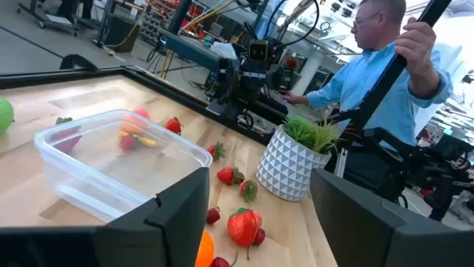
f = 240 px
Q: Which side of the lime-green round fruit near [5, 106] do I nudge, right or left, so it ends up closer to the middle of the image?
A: left
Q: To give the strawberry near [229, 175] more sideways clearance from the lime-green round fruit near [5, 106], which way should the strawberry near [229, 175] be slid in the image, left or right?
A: right
